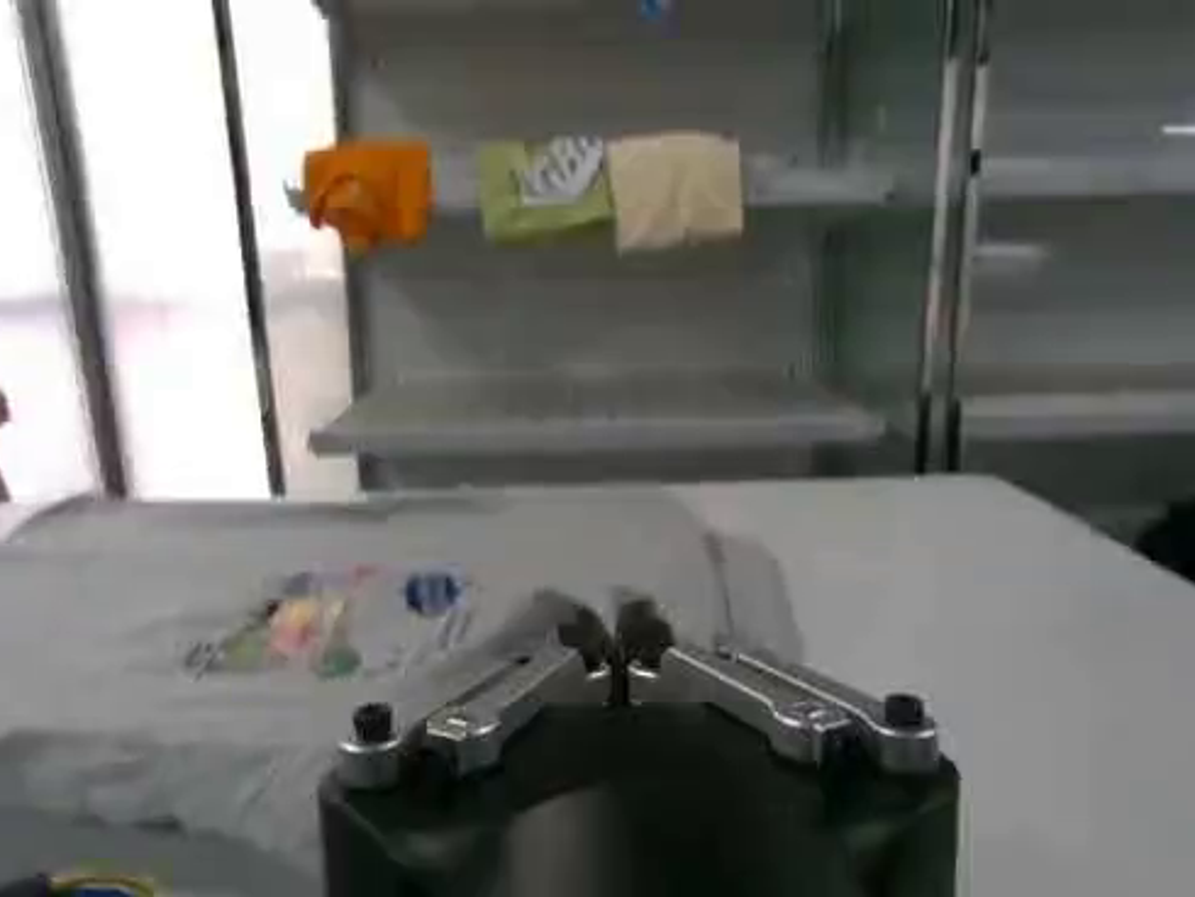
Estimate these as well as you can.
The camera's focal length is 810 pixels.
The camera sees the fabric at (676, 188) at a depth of 116.9 centimeters.
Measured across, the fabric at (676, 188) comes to 18.8 centimeters.
